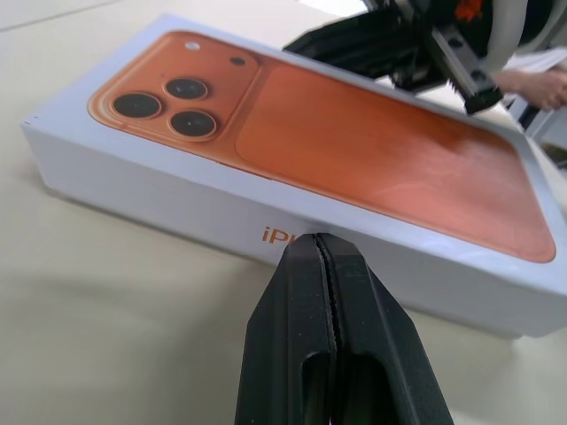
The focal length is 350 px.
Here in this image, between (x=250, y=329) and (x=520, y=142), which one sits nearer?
(x=250, y=329)

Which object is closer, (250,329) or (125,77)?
(250,329)

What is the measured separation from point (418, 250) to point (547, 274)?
0.043 meters

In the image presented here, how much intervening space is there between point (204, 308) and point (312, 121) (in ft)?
0.245

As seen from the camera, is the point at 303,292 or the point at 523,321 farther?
the point at 523,321

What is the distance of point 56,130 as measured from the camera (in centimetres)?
9.7

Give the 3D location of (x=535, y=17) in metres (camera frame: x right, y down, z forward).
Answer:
(0.109, -0.086, 0.149)

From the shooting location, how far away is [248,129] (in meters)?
0.116

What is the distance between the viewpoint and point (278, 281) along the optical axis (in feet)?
0.241

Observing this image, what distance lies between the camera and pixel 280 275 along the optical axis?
2.94 inches

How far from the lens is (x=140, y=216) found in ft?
0.381

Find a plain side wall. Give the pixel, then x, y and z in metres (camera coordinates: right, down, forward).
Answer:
(159, 190), at (-0.037, -0.007, 0.103)

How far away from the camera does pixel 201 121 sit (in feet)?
0.373

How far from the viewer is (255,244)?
0.112m

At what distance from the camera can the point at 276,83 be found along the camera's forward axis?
14.0 centimetres

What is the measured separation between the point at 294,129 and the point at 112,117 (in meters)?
0.058

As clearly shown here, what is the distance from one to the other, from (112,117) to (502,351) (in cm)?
15.2

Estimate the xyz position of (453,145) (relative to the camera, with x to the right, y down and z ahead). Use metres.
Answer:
(0.068, -0.028, 0.139)
